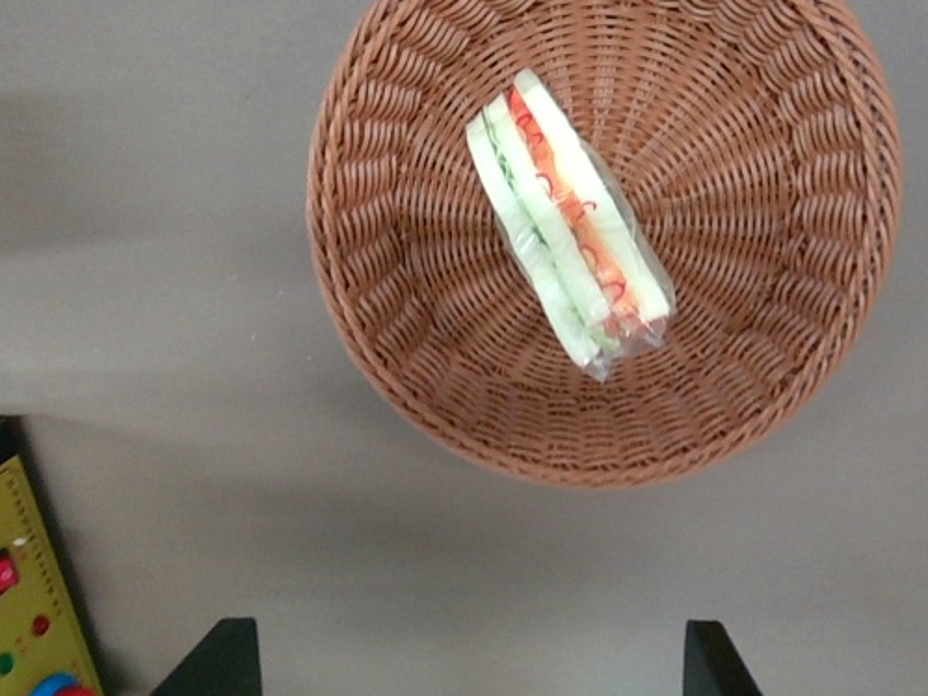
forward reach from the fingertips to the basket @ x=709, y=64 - 23.2 cm
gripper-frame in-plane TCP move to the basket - right by 10.3 cm and up by 18.5 cm
